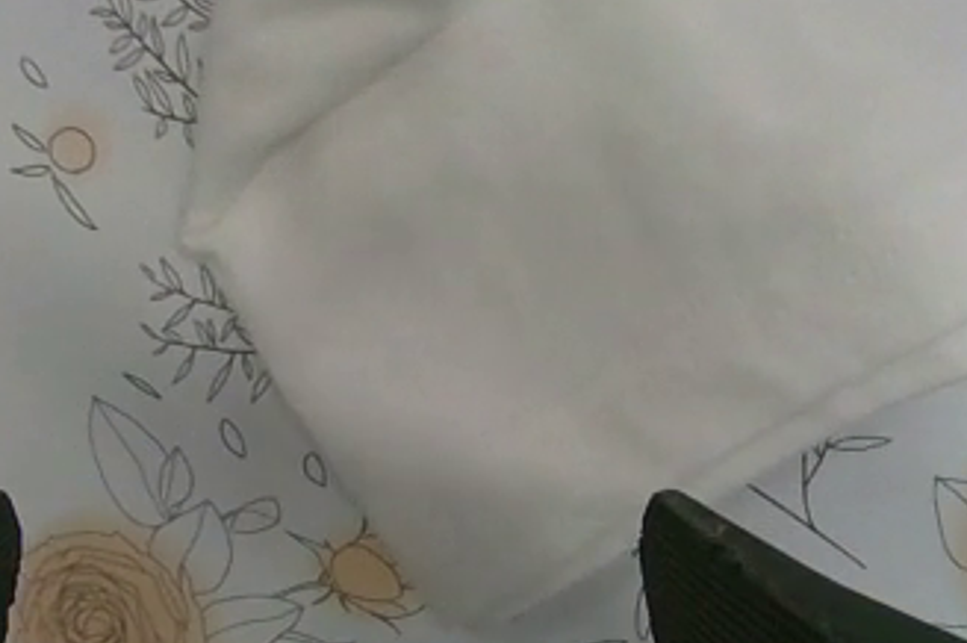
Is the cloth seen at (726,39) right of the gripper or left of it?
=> Right for the cloth seen at (726,39).
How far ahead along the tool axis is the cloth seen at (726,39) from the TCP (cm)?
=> 6.8 centimeters in the pointing direction.
